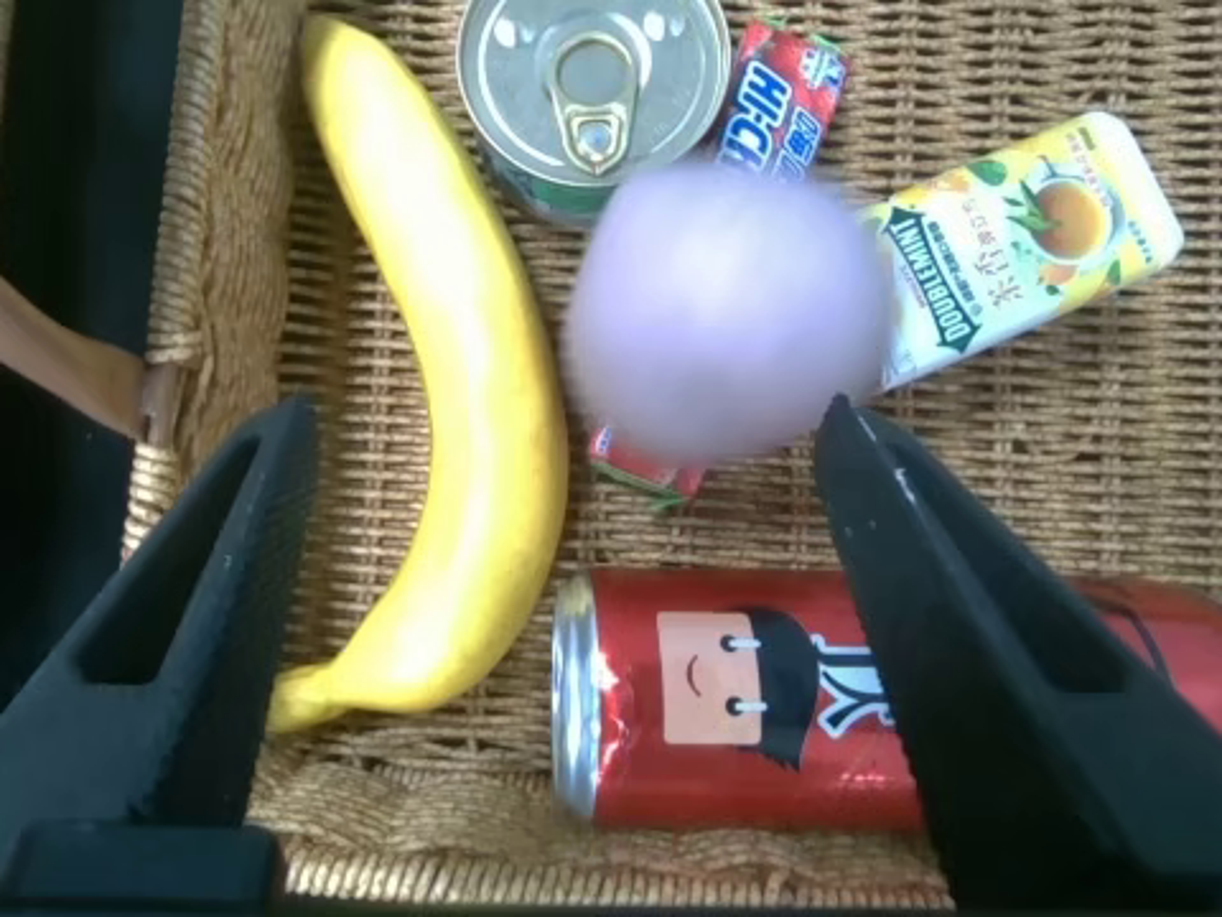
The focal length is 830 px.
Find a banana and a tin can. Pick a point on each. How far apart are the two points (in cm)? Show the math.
Banana: at (446, 380), depth ≈ 19.8 cm
Tin can: at (594, 87), depth ≈ 18.0 cm
Gap across the image ≈ 7.1 cm
Depth gap = 19.8 - 18.0 = 1.8 cm
Distance = √(gap across the image² + depth gap²) = √(7.1² + 1.8²) = 7.3 cm
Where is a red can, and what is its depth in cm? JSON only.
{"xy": [815, 773], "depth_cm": 16.6}
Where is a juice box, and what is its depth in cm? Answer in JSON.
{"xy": [1019, 240], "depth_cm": 18.6}
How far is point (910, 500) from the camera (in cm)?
10.0
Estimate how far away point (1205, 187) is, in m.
0.231
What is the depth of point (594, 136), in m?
0.181
